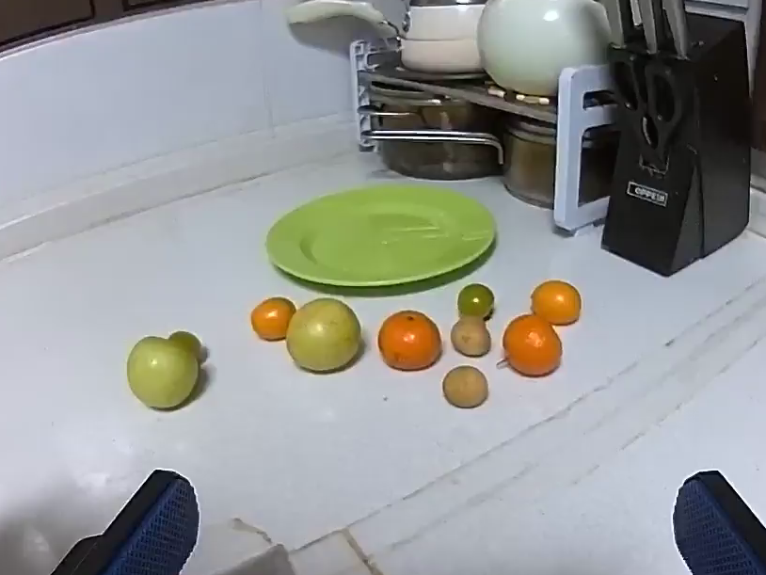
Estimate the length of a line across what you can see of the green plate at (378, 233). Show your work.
Physical span ≈ 21.9 cm
Edge pixels: (266, 246), (494, 225)
Apparent span = √((494 − 266)² + (246 − 225)²) = 229 px
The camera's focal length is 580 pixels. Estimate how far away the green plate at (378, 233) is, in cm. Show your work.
Distance from the camera = focal length × physical span / apparent span = 580 × 21.9 / 229 = 55.5 cm
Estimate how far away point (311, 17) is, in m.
0.682
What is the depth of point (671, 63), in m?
0.398
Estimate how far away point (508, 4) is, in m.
0.512
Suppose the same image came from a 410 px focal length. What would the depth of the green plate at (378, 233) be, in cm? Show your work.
Distance from the camera = focal length × physical span / apparent span = 410 × 21.9 / 229 = 39.2 cm
